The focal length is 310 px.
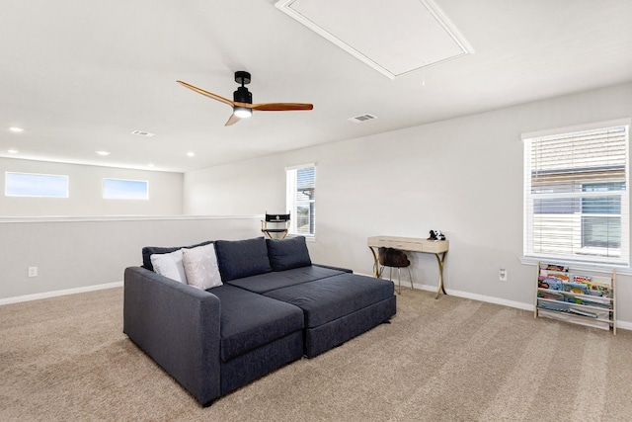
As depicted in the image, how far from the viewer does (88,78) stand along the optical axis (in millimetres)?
3090

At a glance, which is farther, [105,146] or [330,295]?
[105,146]

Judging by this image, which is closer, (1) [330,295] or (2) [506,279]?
(1) [330,295]

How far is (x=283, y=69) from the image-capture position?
290cm

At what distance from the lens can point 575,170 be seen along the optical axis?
352 centimetres

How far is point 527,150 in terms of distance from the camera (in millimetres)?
3807

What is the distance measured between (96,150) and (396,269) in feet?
21.2

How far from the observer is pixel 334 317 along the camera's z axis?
8.73 ft

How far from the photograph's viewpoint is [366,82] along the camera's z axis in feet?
10.4

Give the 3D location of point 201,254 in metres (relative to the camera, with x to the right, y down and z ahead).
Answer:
(-1.06, 0.40, 2.91)

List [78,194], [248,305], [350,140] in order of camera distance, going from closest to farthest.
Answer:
[248,305], [350,140], [78,194]

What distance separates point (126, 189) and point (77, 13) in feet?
26.2

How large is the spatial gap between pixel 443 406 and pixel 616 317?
8.74 ft

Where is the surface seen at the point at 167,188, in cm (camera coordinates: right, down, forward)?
(-466, -71, 978)

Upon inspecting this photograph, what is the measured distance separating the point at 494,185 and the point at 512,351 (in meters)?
2.13

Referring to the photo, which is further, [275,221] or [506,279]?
[275,221]

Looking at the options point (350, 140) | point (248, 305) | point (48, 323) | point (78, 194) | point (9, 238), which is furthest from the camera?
point (78, 194)

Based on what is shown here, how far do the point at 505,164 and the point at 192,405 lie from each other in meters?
4.12

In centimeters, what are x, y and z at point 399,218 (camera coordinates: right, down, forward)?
(132, 13, 494)

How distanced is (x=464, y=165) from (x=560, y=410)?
3.05 meters

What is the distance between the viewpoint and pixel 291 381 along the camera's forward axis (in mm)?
2152

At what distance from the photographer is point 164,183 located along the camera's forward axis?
9719 mm

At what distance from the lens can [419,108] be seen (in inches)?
155
